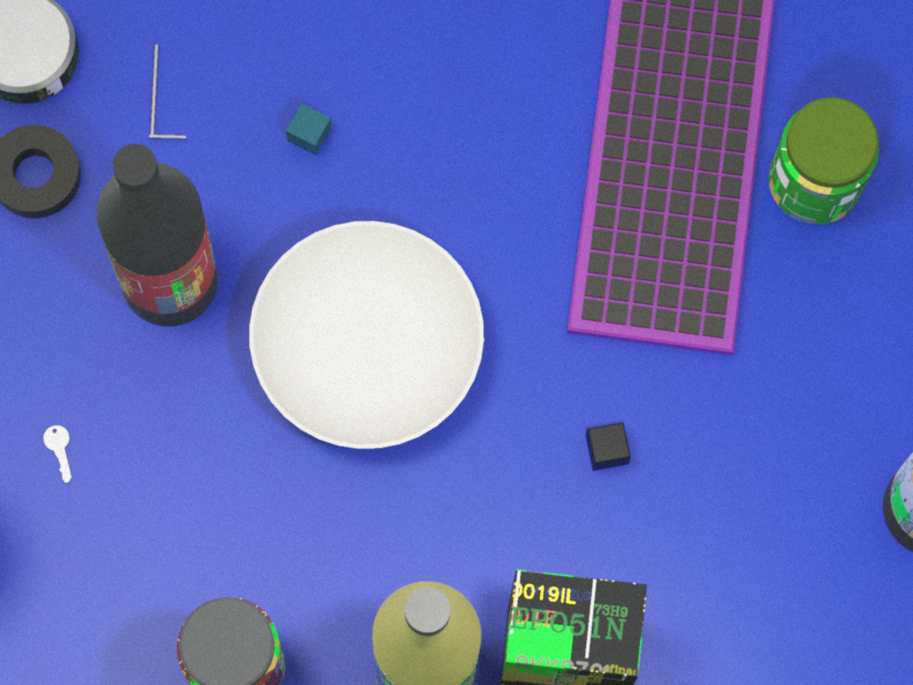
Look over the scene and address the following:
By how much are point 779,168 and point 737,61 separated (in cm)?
11.9

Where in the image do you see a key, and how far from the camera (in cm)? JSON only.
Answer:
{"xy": [58, 448], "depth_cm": 228.0}

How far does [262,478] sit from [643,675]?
1.076 feet

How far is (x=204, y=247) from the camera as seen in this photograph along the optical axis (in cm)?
218.9

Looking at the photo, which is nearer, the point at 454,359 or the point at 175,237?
the point at 175,237

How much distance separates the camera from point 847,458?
2.291m

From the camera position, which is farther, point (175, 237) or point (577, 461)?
point (577, 461)

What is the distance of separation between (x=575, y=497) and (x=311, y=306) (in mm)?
253

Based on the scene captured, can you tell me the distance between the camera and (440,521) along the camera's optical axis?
227.4 centimetres

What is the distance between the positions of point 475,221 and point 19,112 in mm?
372

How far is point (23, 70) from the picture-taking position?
7.613 feet

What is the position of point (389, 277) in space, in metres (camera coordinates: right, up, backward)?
(-0.052, 0.050, -2.308)

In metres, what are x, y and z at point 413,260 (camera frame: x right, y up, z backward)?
(-0.033, 0.063, -2.295)

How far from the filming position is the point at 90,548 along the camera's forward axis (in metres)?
2.265

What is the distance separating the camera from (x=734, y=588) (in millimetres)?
2265

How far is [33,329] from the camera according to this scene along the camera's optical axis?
230.6cm

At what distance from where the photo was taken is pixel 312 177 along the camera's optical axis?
2.339 metres
